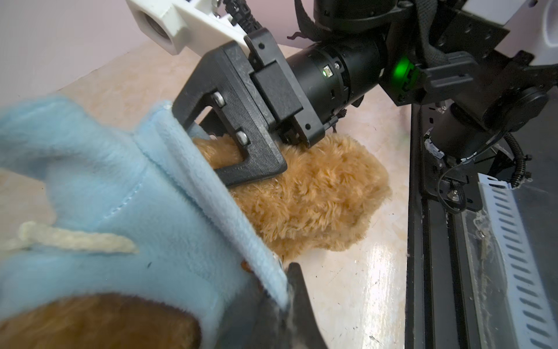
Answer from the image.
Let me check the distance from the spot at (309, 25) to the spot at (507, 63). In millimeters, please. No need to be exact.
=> 214mm
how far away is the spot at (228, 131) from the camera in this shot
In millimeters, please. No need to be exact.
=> 98mm
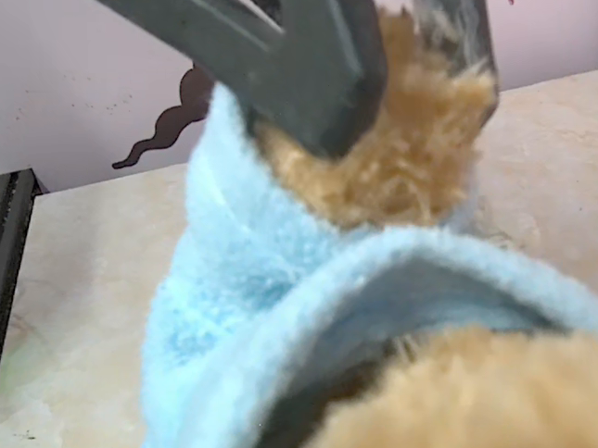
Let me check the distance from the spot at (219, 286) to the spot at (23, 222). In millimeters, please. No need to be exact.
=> 548mm
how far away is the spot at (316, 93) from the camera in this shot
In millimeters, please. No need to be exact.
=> 85mm
